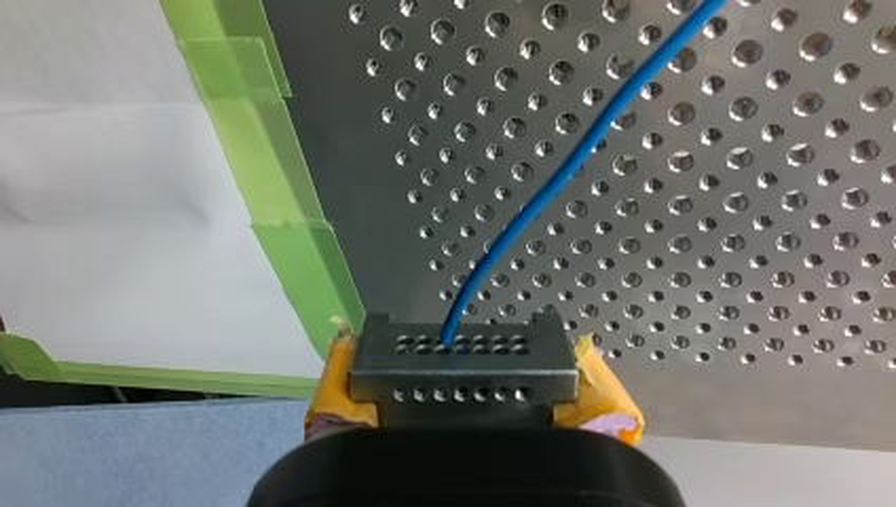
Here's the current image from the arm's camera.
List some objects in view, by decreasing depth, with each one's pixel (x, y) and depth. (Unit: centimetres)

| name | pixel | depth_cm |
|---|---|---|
| green tape | [20, 355] | 48.9 |
| green tape | [75, 372] | 48.8 |
| white paper sheet | [127, 237] | 36.0 |
| green tape | [309, 263] | 33.5 |
| green tape | [265, 189] | 30.6 |

